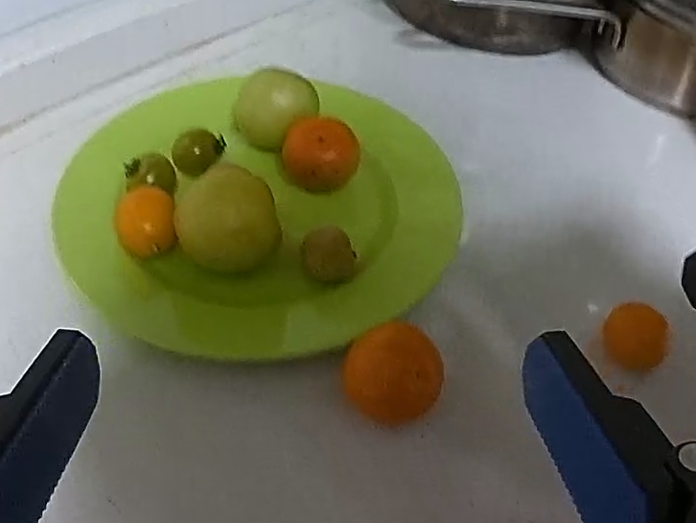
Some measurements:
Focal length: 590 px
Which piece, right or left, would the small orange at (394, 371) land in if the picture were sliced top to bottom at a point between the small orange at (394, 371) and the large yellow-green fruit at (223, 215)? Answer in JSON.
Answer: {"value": "right"}
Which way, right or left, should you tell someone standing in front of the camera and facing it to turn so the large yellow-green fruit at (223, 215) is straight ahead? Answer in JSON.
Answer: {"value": "right"}
